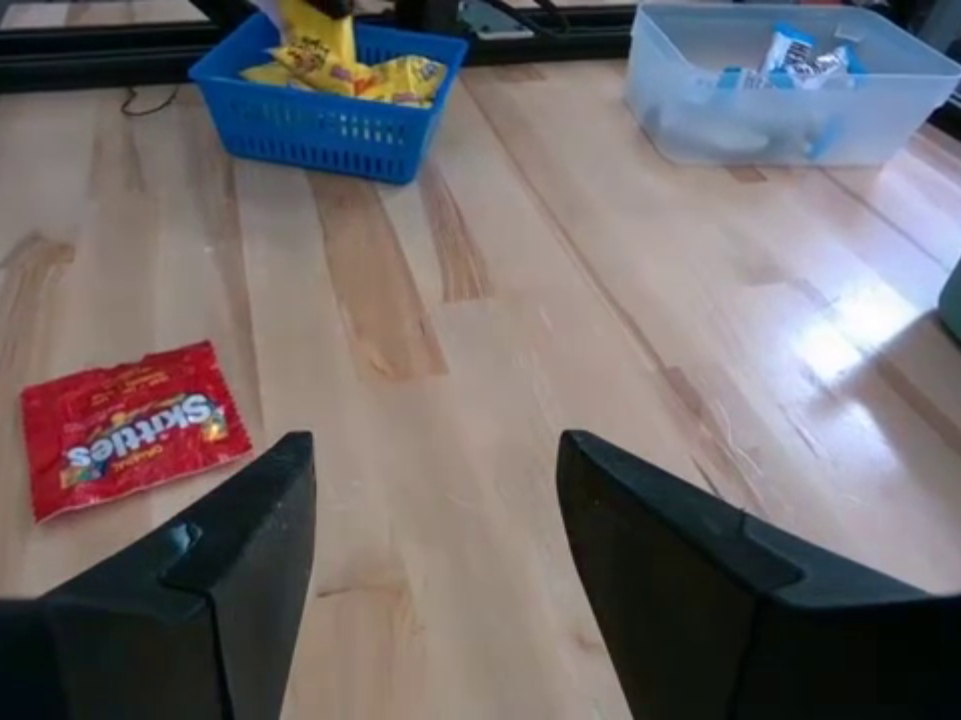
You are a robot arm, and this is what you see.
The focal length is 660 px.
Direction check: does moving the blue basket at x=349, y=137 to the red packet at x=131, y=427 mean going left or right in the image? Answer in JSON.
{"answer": "left"}
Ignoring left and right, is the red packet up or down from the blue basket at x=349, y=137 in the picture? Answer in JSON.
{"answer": "down"}
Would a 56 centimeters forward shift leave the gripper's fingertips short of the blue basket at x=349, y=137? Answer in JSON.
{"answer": false}
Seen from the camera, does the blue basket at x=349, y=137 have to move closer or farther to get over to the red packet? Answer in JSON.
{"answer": "closer"}
